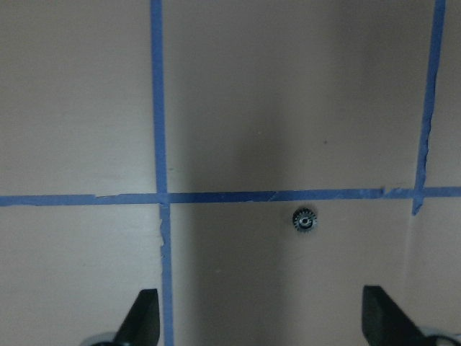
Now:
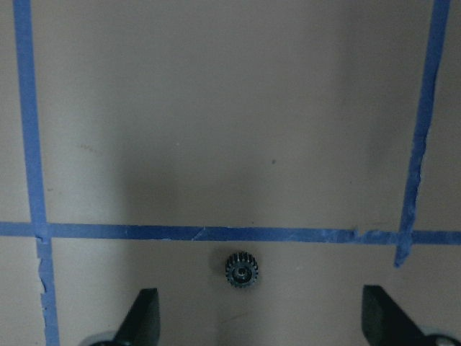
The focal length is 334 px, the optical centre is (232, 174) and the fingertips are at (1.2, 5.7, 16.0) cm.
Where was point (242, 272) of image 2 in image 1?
[305, 221]
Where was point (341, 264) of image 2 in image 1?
[374, 214]
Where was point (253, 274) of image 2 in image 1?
[313, 222]
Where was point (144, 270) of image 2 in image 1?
[234, 225]
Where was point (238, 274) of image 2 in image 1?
[303, 223]
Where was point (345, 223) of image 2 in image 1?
[376, 184]
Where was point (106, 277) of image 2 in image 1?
[207, 231]
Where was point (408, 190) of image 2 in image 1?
[419, 158]
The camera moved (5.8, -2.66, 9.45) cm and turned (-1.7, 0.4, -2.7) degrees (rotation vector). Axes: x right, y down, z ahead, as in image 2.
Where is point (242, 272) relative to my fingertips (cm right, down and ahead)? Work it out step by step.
Same point in image 1: (305, 221)
Lens distortion: small
With the camera's turn undone = (305, 221) rotated by (1.7, -0.4, 2.7) degrees = (300, 214)
Disparity in x = 300 - 242 = 58 px
Pixels from centre = 300 - 232 = 68 px
Depth = (focal length * move right - pixels from centre * move ahead) / disparity = (334 * 5.8 - 68 * 9.45) / 58 = (1937.2 - 642.6) / 58 = 1294.6 / 58 = 22.3 cm
Right of the camera = (x - centre x) * depth / focal length = (242 - 232) * 22.3 / 334 = 0.7 cm
Down from the camera = (y - centre y) * depth / focal length = (272 - 174) * 22.3 / 334 = 6.5 cm
From the fingertips = (right, down, depth) - fingertips = (0.7, 6.5, 22.3) - (1.2, 5.7, 16.0) = (-0.5, 0.8, 6.3) cm
Between the fingers? no
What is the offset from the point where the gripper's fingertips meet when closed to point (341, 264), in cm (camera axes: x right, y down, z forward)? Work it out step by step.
Same point in image 1: (374, 214)
Lens distortion: small
With the camera's turn undone = (374, 214) rotated by (1.7, -0.4, 2.7) degrees = (369, 210)
Disparity in y = 210 - 264 = -54 px
Pixels from centre = 210 - 174 = 36 px
Depth = (focal length * move down - pixels from centre * move ahead) / disparity = (334 * (-2.66) - 36 * 9.45) / (-54) = (-888.44 - 340.2) / (-54) = -1228.64 / (-54) = 22.8 cm
Right of the camera = (x - centre x) * depth / focal length = (341 - 232) * 22.8 / 334 = 7.4 cm
Down from the camera = (y - centre y) * depth / focal length = (264 - 174) * 22.8 / 334 = 6.1 cm
From the fingertips = (right, down, depth) - fingertips = (7.4, 6.1, 22.8) - (1.2, 5.7, 16.0) = (6.2, 0.4, 6.8) cm
Between the fingers? no
